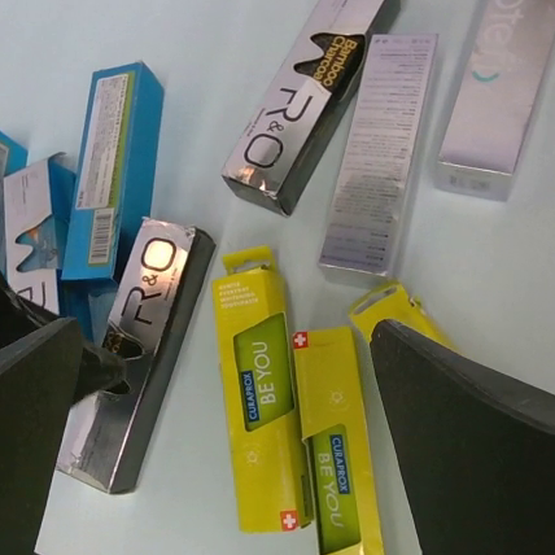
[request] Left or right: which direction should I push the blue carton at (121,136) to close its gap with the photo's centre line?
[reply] right
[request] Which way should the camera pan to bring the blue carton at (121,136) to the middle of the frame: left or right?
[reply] left
